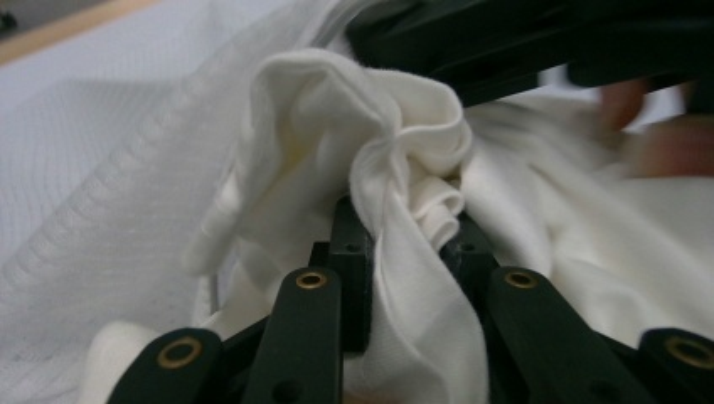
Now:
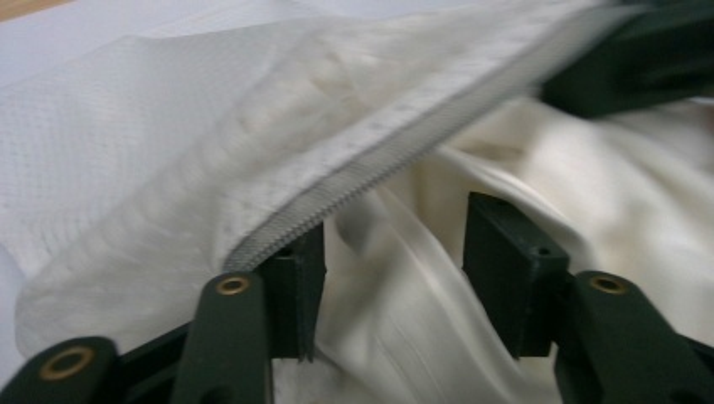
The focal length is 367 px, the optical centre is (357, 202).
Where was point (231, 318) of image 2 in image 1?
on the gripper
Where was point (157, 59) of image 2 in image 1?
[100, 105]
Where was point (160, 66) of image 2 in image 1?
[103, 111]
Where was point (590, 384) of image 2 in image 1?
on the gripper
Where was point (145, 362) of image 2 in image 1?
on the gripper
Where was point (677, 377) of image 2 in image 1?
on the gripper
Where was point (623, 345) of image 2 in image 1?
on the gripper
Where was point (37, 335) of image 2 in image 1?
out of view
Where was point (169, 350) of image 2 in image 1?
on the gripper
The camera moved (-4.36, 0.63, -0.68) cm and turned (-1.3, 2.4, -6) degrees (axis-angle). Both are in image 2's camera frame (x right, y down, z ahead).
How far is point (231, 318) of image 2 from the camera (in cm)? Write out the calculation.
In image 1: it moves with the camera, so can't triangulate
Depth: about 6.1 cm
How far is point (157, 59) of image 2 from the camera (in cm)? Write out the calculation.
In image 1: (100, 105)
Lens distortion: small
With the camera's turn undone = (100, 105) rotated by (1.3, -2.4, 6) degrees = (87, 65)
Parallax in x = 87 - 157 = -70 px
Pixels from centre = 87 - 357 = -270 px
Depth = (focal length * move right - pixels from centre * move ahead) / parallax = (367 * (-4.36) - (-270) * (-0.68)) / (-70) = (-1600.12 - 183.6) / (-70) = -1783.72 / (-70) = 25.5 cm
